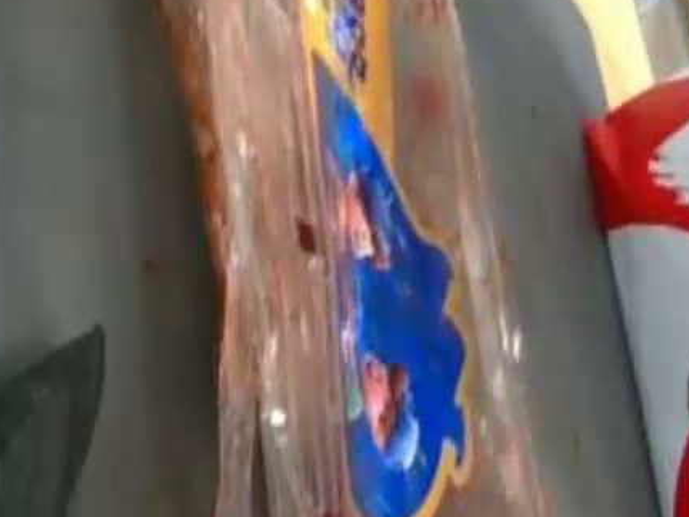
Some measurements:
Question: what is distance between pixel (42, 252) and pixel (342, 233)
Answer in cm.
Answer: 4.9 centimeters

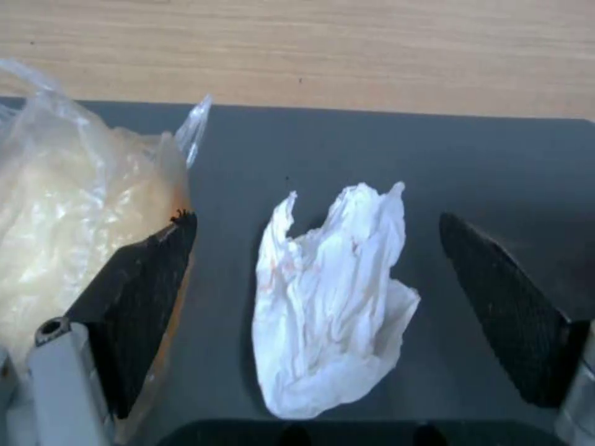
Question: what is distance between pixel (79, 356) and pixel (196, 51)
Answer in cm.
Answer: 23.8 centimeters

